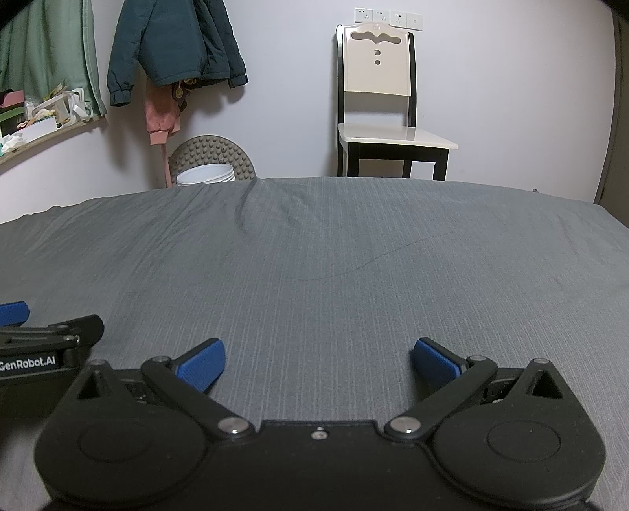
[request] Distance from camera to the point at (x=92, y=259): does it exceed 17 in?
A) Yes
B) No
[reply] B)
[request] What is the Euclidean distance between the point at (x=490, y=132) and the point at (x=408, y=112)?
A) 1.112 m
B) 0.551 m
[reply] B)
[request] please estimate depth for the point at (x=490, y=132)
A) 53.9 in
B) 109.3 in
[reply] A)
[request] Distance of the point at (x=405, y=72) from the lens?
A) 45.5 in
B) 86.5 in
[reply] A)
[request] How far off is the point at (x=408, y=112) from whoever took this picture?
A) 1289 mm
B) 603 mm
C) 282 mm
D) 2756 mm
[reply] A)
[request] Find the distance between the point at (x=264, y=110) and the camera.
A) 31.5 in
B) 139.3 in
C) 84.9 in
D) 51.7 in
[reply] D)
